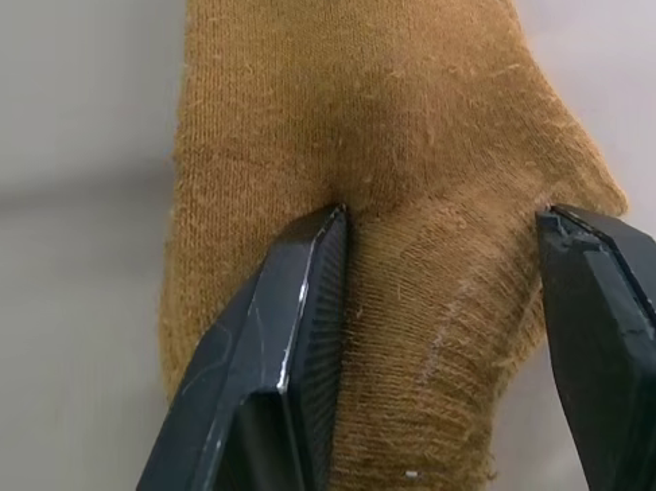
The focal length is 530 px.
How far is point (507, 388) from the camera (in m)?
0.09
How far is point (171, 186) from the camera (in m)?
0.09
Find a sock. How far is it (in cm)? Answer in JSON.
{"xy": [363, 74], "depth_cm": 9.7}
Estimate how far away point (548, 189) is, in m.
0.10
